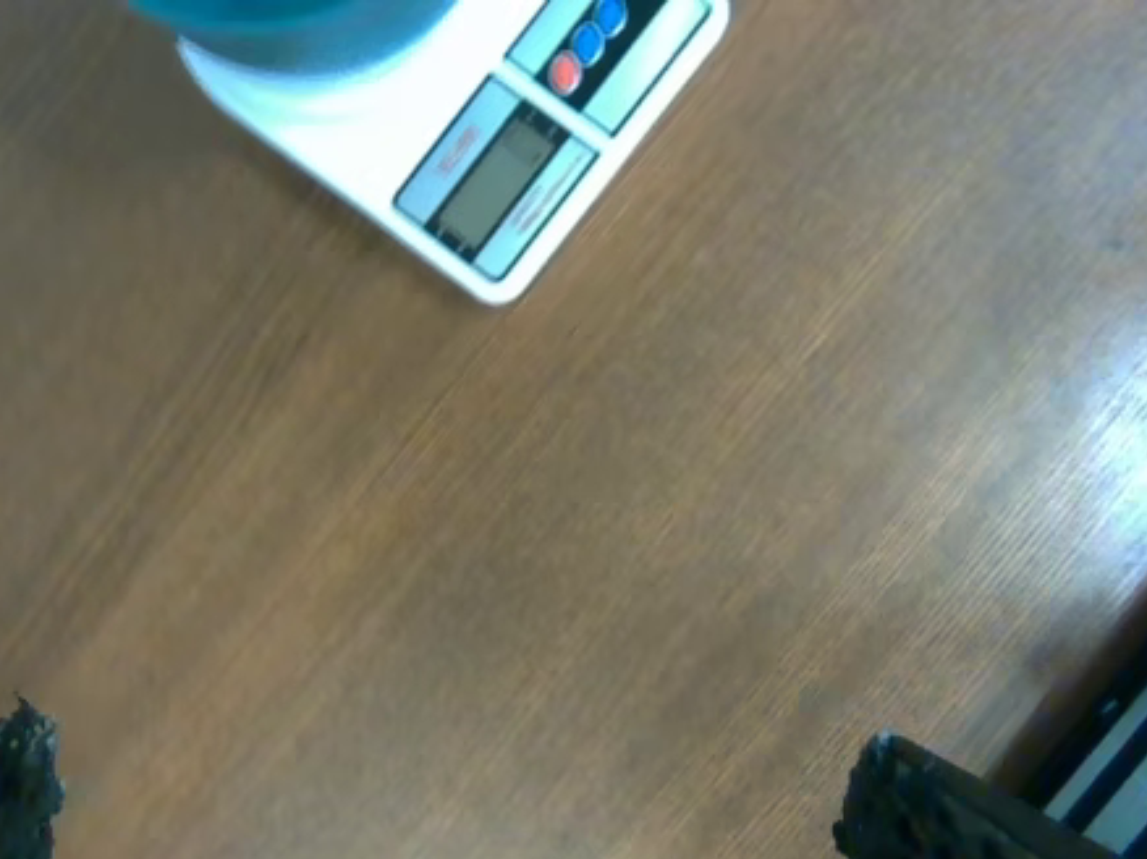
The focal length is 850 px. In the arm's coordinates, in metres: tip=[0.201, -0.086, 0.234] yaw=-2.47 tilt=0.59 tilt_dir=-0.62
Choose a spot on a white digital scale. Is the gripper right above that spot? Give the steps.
White digital scale: pixel (472, 134)
Where the gripper would land: (576, 628)
Gap right in the image ≈ -0.038 m
Gap up in the image ≈ 0.195 m
Image right, in the arm's axes = (cos(yaw), sin(yaw)) = (cos(-2.47), sin(-2.47)) = (-0.783, -0.622)
Image up, in the arm's axes = (-sin(yaw), cos(yaw)) = (0.622, -0.783)
Move = gap right × image right + gap up × image up = -0.038 × (-0.783, -0.622) + 0.195 × (0.622, -0.783) = (0.151, -0.129) m
Target = tip + move = (0.201, -0.086) + (0.151, -0.129) = (0.352, -0.215) m
Distance to move = √(0.151² + (-0.129)²) = 0.199 m
Lined up (within 0.02 m)? 0.199 ≥ 0.02, so no
